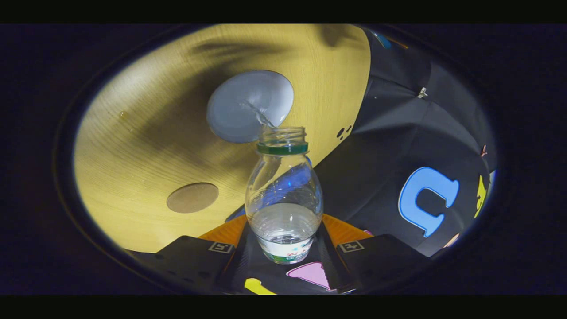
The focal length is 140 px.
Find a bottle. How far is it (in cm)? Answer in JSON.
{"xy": [284, 196], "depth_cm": 9.1}
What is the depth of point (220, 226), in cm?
10.5
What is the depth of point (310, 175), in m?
0.098
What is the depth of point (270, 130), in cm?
8.5
